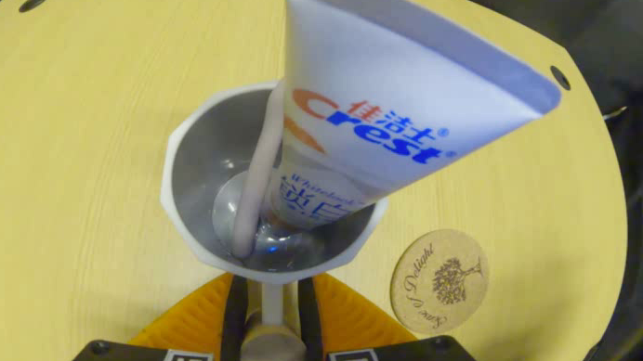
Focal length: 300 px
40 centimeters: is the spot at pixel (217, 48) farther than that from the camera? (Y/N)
N
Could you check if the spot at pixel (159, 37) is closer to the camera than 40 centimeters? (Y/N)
Y
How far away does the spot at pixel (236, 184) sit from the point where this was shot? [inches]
The camera is 6.1 inches from the spot at pixel (236, 184).
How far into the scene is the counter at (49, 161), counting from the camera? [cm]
The camera is 17.0 centimeters from the counter at (49, 161).
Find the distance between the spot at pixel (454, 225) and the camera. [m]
That's 0.237 meters.
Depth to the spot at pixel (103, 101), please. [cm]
It's about 19.9 centimeters away.
